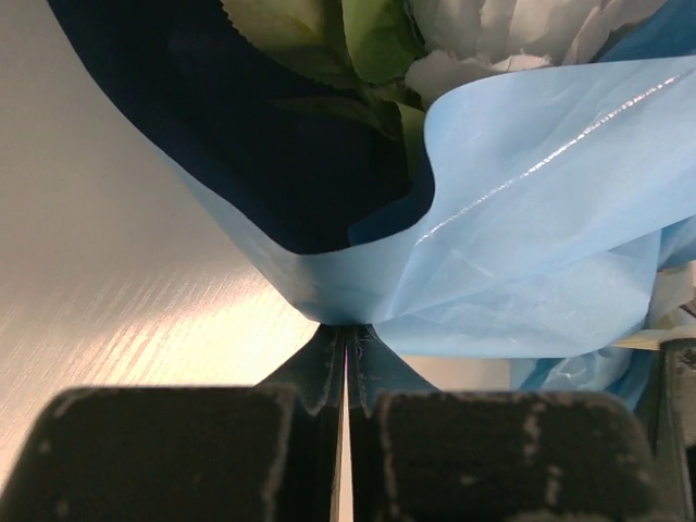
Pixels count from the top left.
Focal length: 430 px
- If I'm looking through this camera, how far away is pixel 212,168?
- 5.2 in
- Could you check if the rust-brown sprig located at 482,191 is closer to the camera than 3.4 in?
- Not in this picture
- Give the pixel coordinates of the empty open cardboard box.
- Can't see any empty open cardboard box
